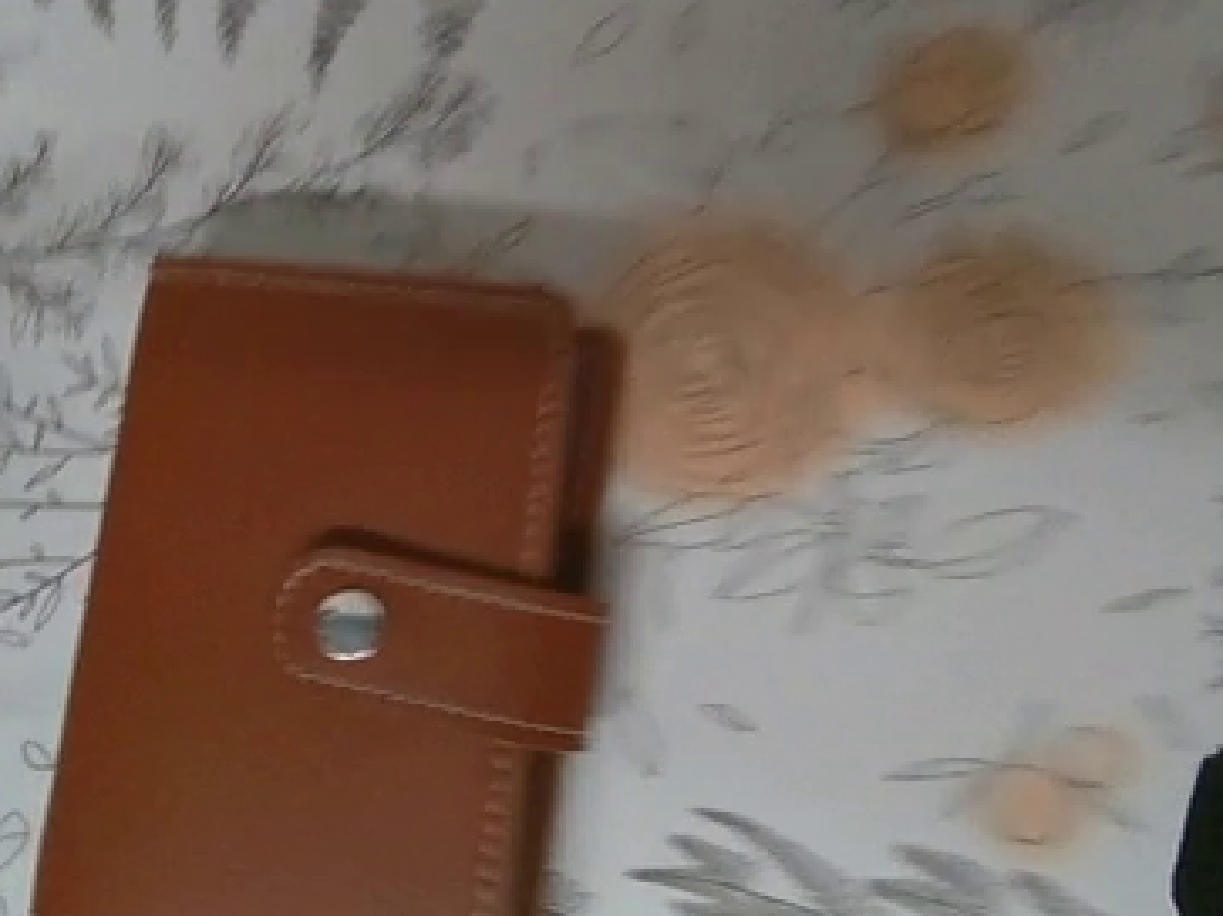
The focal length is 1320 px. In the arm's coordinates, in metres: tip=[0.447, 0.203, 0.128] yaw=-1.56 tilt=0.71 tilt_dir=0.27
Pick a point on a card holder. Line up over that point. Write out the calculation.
Card holder: pixel (331, 648)
Going straight down, the gripper lands at: (696, 733)
Error right in the image ~ -0.049 m
Error up in the image ~ 0.014 m
Image right, in the arm's axes = (cos(yaw), sin(yaw)) = (cos(-1.56), sin(-1.56)) = (0.011, -1.000)
Image up, in the arm's axes = (-sin(yaw), cos(yaw)) = (1.000, 0.011)
Move = error right * image right + error up * image up = -0.049 * (0.011, -1.000) + 0.014 * (1.000, 0.011) = (0.013, 0.049) m
Goal = tip + move = (0.447, 0.203) + (0.013, 0.049) = (0.460, 0.252) m
Length of the move = sqrt(0.013**2 + 0.049**2) = 0.051 m
Lined up already (within 0.02 m)? 0.051 >= 0.02, so no
